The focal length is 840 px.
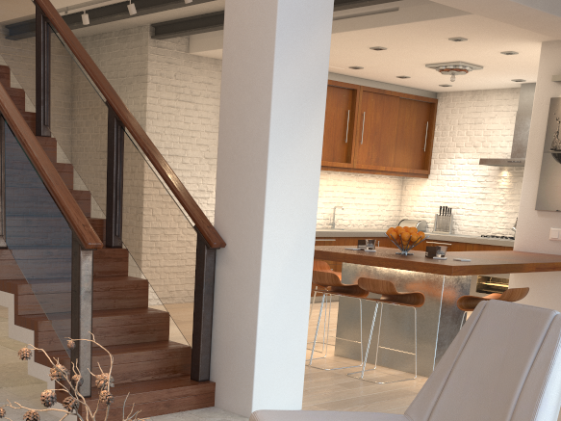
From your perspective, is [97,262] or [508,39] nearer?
[97,262]

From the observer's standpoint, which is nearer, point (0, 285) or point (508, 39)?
point (0, 285)

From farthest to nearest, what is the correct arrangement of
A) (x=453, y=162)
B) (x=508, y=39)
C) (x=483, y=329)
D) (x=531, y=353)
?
(x=453, y=162)
(x=508, y=39)
(x=483, y=329)
(x=531, y=353)

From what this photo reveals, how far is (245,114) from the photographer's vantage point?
5.12 metres

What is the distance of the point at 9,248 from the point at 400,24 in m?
4.22

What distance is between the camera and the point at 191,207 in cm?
533

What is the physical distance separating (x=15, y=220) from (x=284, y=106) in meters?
1.76

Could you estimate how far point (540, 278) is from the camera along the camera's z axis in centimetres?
832

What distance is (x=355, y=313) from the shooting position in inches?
283

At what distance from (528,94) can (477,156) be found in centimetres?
112

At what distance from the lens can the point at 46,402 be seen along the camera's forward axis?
188 cm

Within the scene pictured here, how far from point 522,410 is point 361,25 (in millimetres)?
5806

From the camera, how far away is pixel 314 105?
522 cm

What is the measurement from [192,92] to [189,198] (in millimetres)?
4828

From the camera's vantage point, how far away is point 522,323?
3.12 metres

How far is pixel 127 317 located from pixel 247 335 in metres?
0.85

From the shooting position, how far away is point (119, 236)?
5.92m

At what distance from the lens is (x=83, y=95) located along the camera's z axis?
626 cm

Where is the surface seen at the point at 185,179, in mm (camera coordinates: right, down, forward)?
(-1110, -350, 10027)

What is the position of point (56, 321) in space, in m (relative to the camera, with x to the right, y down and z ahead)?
(-1.31, 0.63, 4.83)

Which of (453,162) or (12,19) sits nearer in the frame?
(12,19)

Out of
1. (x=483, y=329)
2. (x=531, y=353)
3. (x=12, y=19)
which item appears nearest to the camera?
(x=531, y=353)

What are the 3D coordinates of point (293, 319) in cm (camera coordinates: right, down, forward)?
(8, 66, 521)
